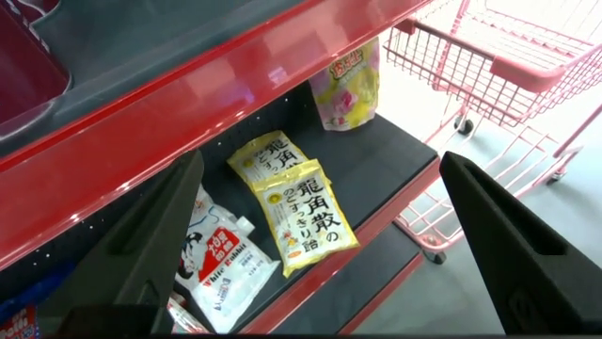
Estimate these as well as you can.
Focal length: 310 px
Estimate the camera's range to the spot at pixel (297,33). (in cm) ~18.6 centimetres
depth check: the spot at pixel (353,234) vs the spot at pixel (496,143), which is farther the spot at pixel (496,143)
Of the spot at pixel (239,42) and the spot at pixel (292,137), which is a longer way from the camera? the spot at pixel (292,137)
